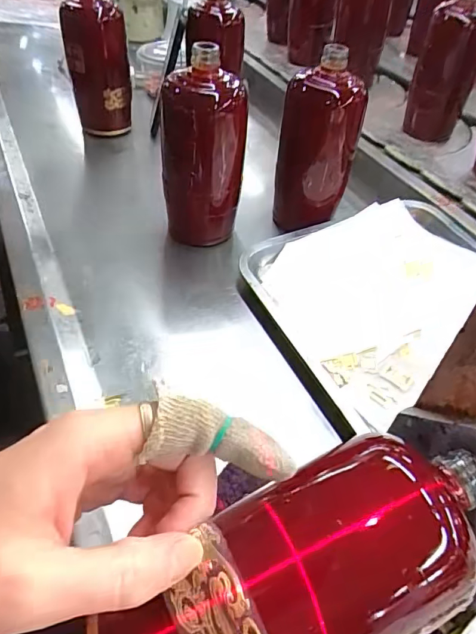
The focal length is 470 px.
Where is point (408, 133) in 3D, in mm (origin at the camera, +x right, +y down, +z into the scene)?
(271, -291, 733)

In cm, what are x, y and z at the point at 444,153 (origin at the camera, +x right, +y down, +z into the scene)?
(30.4, -24.0, 67.7)

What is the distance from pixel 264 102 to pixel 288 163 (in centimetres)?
46.2

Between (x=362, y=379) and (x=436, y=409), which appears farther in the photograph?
(x=362, y=379)

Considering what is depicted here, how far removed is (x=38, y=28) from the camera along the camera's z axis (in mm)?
1097

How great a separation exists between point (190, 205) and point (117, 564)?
0.392m

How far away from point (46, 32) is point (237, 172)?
895mm

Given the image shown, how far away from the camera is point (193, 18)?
644 millimetres

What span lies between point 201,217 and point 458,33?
457 mm

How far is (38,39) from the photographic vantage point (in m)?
1.020

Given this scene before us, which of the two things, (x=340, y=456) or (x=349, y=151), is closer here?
(x=340, y=456)

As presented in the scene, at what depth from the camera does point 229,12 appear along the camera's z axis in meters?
0.659

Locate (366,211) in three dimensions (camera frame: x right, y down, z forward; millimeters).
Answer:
(151, -124, 542)

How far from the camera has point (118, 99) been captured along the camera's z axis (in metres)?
0.689

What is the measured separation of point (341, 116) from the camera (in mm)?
483

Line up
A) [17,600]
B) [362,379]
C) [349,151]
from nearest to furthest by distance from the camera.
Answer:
1. [17,600]
2. [362,379]
3. [349,151]

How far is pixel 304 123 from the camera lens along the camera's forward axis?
1.629 ft

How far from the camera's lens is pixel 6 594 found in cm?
14.4

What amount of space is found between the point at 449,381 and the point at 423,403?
0.028 metres

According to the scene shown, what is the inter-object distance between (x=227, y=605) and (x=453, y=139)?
74.0cm

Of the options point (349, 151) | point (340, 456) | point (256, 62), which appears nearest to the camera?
point (340, 456)

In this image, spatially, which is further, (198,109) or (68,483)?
(198,109)

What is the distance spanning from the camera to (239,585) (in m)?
0.180
